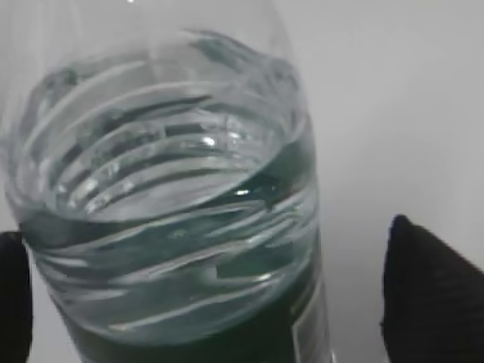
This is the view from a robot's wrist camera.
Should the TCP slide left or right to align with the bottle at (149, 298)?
left

